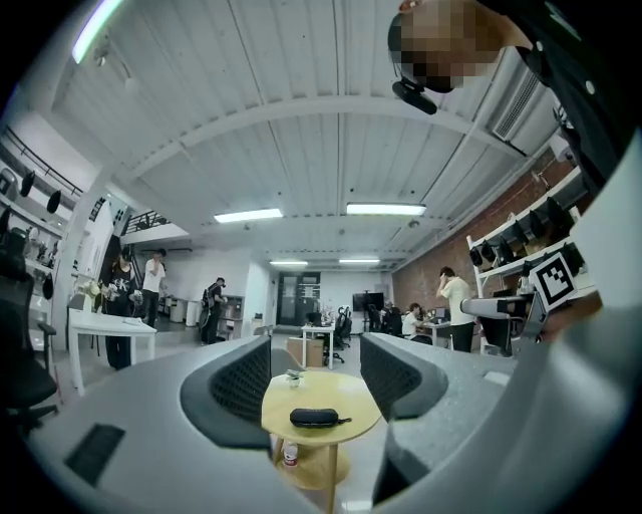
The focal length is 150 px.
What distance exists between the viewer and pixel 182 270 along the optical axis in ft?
13.519

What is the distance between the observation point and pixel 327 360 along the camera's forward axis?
2929mm

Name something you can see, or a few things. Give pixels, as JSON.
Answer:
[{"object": "glasses case", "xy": [315, 416]}]

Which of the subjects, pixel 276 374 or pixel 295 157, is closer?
pixel 276 374

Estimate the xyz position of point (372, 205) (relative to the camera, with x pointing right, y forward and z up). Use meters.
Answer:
(0.852, 2.348, 0.889)

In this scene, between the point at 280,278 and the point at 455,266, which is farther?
the point at 280,278

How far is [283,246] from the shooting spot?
16.170ft

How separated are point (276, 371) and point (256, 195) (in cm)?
281.6

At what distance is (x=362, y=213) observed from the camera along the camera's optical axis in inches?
100.48

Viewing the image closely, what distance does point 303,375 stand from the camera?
2.833 ft

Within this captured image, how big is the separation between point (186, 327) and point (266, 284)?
9.642ft

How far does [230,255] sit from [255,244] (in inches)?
35.89

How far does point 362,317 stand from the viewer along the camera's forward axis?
5500mm

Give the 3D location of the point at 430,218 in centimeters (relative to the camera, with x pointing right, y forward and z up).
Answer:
(264.5, 312.2, 98.4)

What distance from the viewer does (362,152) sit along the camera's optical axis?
1810 millimetres

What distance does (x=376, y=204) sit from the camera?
2.336 metres

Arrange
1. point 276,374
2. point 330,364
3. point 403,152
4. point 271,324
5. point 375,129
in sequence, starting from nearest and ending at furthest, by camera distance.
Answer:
1. point 276,374
2. point 375,129
3. point 403,152
4. point 330,364
5. point 271,324

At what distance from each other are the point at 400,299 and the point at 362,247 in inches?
111.88
